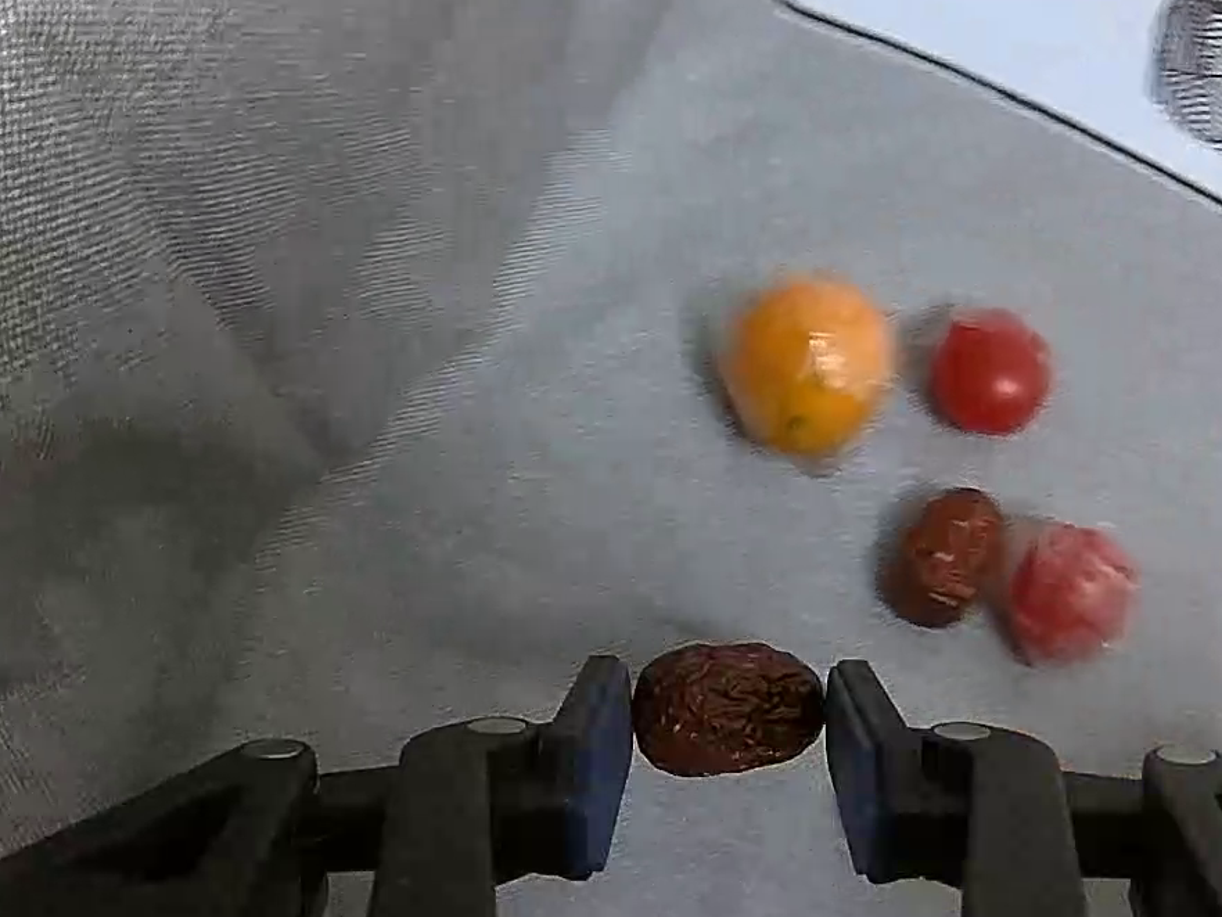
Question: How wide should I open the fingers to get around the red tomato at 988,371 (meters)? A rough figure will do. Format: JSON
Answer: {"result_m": 0.03}

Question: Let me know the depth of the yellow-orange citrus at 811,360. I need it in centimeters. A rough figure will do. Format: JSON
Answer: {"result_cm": 22}

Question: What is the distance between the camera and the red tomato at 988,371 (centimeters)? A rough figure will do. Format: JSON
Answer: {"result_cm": 24}

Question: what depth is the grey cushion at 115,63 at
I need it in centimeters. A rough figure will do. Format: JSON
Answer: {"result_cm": 10}

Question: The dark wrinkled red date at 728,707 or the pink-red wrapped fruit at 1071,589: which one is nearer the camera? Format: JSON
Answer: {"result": "dark wrinkled red date"}

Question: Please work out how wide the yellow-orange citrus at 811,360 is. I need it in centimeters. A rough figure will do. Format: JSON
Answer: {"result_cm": 4}

